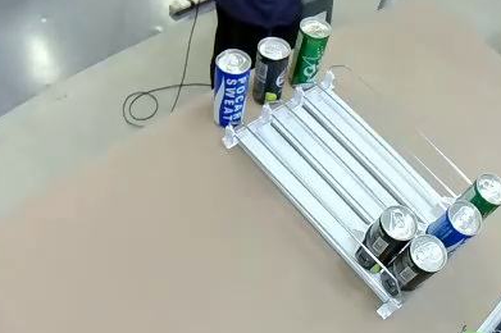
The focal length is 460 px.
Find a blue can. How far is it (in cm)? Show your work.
Pixel: (459, 224)
Edge pixels: (444, 213), (468, 238)
Size in pixels = sqrt((468 - 444)^2 + (238 - 213)^2) = 35 px
Real size: about 4.6 cm
Distance from the camera = focal length * real size / size in pixels = 460 * 4.6 / 35 = 60.5 cm
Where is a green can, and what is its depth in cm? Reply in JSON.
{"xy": [313, 35], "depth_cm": 70.5}
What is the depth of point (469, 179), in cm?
80.6
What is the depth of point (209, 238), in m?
0.668
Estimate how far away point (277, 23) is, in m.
1.042
